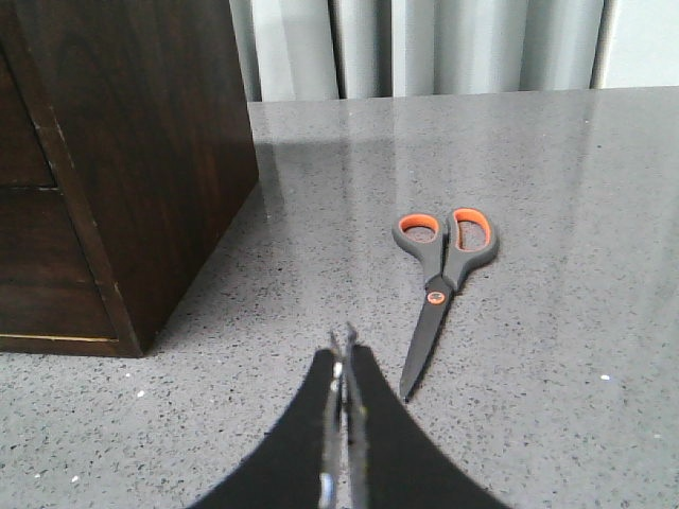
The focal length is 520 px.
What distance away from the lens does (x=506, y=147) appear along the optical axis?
544 mm

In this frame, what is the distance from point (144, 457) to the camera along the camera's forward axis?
10.04 inches

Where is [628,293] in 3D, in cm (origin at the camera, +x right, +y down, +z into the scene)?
(18.2, 3.2, 33.4)

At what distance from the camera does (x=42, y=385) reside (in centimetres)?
30.0

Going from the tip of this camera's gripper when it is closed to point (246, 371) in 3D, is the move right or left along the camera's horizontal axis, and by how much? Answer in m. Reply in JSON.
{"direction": "left", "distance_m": 0.056}

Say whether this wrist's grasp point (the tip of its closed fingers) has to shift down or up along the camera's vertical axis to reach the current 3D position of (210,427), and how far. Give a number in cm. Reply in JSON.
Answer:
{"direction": "down", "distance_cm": 6.2}

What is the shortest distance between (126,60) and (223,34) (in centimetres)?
15.8

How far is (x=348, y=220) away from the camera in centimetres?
43.9

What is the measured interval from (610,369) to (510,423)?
0.229 ft

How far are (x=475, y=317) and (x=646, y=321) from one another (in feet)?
0.323

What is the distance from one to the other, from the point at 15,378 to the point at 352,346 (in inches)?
7.84

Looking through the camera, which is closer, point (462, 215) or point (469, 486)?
point (469, 486)

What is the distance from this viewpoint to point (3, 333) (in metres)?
0.314

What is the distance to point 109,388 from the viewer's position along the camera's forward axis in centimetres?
29.4

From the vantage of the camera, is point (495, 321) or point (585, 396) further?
point (495, 321)

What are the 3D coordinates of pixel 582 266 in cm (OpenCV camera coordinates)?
(16.6, 1.6, 36.2)

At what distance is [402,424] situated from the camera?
8.1 cm

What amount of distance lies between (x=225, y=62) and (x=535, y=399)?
1.120ft

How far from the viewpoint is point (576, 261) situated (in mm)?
367

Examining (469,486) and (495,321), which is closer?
(469,486)

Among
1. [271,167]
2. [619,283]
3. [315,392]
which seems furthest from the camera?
[271,167]

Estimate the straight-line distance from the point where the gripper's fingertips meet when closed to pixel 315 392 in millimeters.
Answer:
27

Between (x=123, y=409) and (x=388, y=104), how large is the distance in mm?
526

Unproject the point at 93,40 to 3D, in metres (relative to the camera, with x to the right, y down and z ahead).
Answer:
(-0.121, -0.099, 0.255)

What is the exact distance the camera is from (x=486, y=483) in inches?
9.13

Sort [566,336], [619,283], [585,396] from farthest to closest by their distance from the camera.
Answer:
[619,283], [566,336], [585,396]

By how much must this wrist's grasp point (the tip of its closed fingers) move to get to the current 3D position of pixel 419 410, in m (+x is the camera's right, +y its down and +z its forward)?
(0.038, 0.054, 0.150)
